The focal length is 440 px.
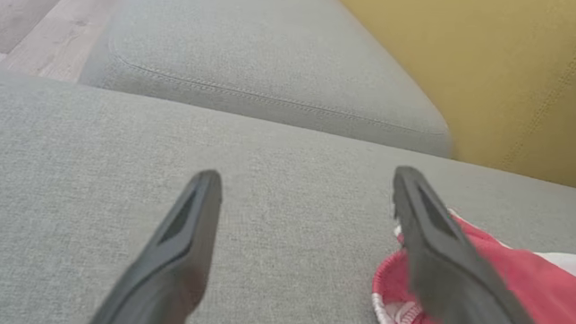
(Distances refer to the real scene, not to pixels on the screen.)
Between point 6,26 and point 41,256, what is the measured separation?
1.29m

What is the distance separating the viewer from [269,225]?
28.8cm

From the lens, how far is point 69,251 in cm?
22.8

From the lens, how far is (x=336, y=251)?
0.29 meters

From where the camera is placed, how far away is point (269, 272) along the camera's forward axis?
255 millimetres

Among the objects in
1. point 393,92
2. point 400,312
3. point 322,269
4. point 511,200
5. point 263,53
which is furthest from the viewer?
point 393,92

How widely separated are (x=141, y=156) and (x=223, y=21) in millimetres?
421

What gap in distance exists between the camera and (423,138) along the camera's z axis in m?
0.67

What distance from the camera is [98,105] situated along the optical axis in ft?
1.23

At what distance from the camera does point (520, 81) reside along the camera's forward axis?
654 mm

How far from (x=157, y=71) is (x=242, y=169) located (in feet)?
0.89

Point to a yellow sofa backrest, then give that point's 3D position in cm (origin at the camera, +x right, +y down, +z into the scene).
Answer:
[520, 25], at (36.9, -21.7, 66.9)

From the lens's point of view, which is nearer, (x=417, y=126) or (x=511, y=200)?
(x=511, y=200)

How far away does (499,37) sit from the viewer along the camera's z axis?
706 millimetres

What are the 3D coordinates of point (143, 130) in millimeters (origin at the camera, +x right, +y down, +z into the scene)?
(-114, -25, 349)

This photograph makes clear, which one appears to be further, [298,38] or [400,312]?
[298,38]

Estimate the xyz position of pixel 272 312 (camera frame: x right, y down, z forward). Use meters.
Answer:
(-0.008, 0.079, 0.233)

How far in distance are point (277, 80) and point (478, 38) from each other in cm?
39.9
